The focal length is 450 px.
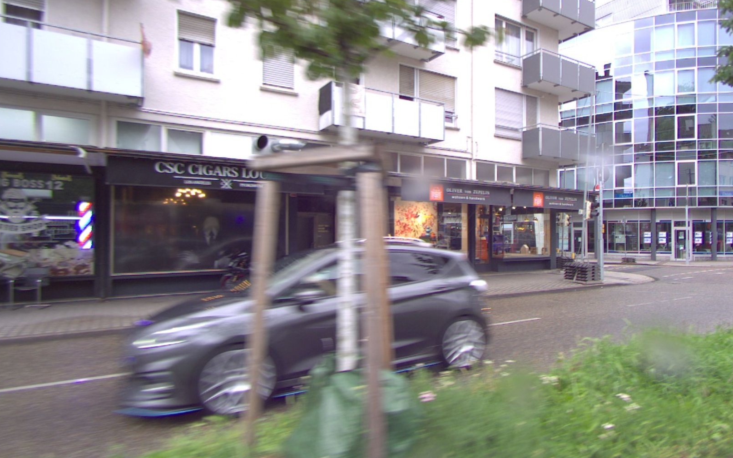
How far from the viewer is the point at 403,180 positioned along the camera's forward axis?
12.6m

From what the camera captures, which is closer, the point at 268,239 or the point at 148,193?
the point at 268,239

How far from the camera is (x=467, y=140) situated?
16.5 metres

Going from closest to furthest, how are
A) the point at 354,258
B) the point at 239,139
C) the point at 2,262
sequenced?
the point at 354,258 → the point at 2,262 → the point at 239,139

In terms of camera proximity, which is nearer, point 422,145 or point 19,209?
point 19,209

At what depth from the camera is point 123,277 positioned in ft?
38.0

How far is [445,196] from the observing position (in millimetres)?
13248

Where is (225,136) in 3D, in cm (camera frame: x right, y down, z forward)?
(-380, -244, 1251)

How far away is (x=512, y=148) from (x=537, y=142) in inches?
57.5

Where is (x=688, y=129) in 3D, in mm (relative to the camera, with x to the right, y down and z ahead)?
(24749, -7390, 32750)

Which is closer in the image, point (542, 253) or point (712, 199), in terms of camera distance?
point (542, 253)

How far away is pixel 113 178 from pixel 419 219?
1115cm

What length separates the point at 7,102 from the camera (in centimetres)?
1031

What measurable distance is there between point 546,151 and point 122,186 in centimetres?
1438

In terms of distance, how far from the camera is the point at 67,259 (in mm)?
10809

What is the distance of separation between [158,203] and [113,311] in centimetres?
319

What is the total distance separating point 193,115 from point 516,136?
1212cm

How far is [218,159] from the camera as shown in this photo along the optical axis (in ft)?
33.0

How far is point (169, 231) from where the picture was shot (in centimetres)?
1180

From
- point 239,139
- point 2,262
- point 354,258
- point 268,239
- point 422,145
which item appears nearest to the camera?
point 354,258

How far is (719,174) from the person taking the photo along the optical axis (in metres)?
28.5

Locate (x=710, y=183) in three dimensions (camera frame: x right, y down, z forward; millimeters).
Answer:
(23170, -2932, 28519)

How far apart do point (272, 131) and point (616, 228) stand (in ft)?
96.1
